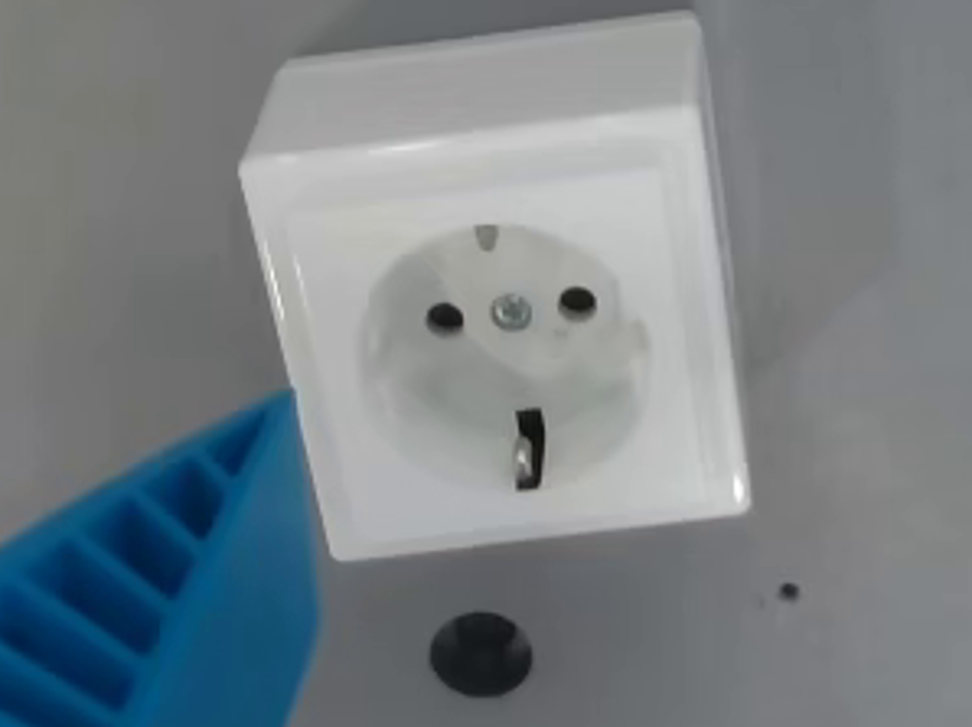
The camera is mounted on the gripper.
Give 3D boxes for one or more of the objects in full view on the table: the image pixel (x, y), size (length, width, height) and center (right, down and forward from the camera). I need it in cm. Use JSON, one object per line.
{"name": "white power socket", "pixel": [497, 265], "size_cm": [6.0, 6.0, 5.0], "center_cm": [0.5, -1.4, 28.8]}

